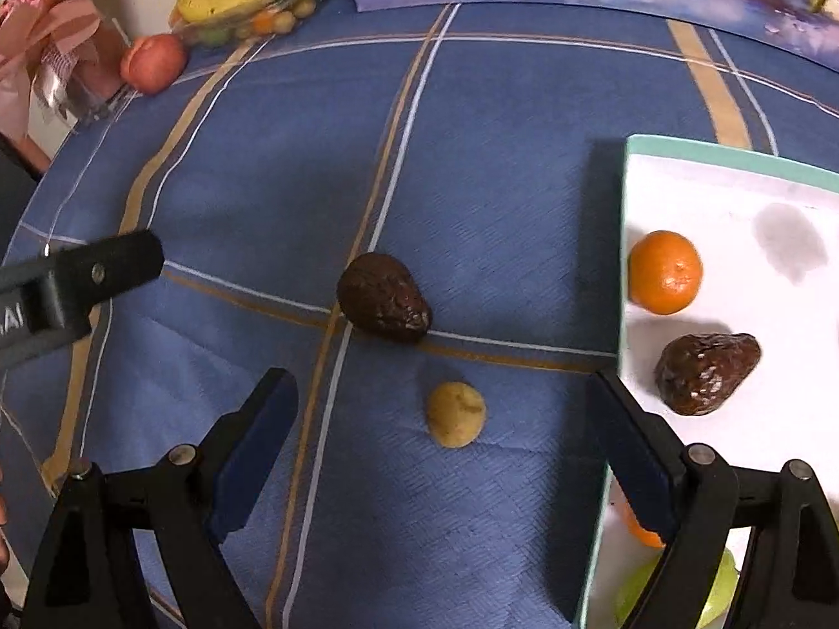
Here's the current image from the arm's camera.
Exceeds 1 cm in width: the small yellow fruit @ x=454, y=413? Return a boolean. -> true
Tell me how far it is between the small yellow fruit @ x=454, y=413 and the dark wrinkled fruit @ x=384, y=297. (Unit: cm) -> approximately 5.5 cm
